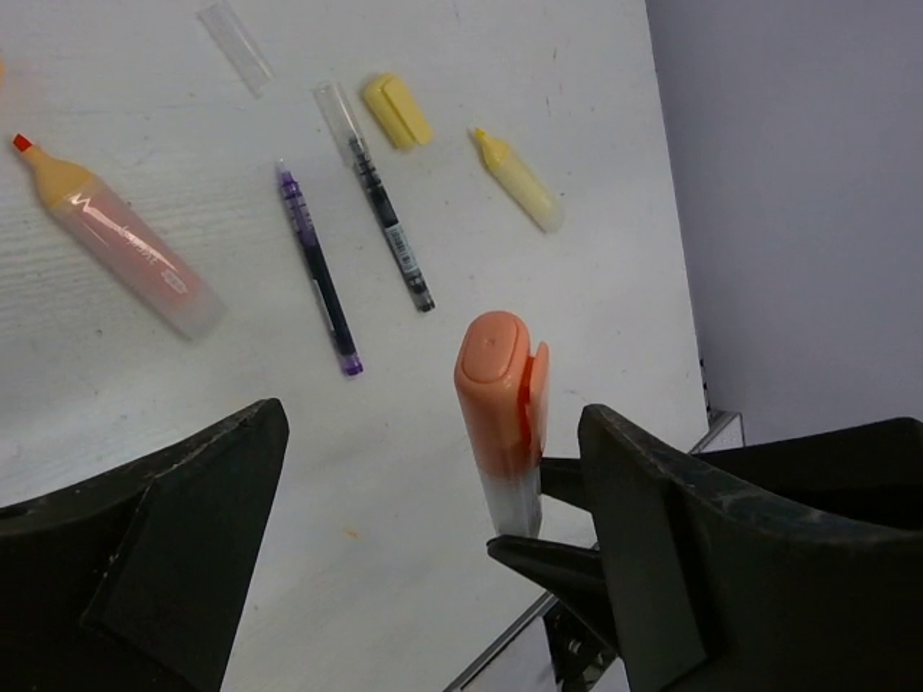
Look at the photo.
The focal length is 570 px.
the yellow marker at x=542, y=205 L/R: Right
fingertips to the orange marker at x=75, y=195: 7.2 in
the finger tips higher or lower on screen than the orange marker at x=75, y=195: Lower
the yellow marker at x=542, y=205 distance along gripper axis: 10.6 in
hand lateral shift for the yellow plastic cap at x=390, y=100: Left by 1.2 in
